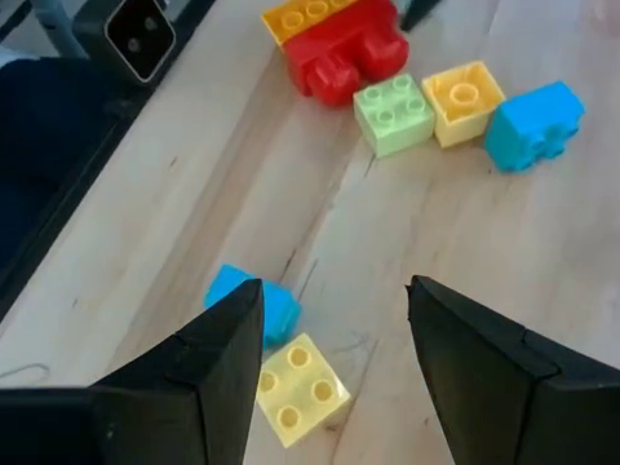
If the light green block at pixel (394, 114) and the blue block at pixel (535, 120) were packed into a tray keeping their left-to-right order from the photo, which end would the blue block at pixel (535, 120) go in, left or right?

right

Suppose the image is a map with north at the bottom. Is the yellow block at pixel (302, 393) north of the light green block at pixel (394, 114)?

yes

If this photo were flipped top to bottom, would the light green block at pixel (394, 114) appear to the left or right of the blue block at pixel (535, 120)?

left

